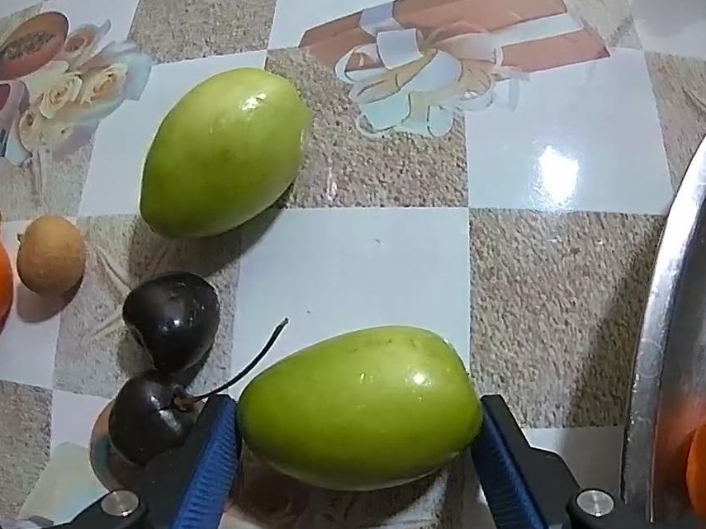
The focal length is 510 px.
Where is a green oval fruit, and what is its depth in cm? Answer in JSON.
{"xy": [374, 407], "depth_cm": 9.9}
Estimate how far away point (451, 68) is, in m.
0.15
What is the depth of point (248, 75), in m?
0.13
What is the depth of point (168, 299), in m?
0.13
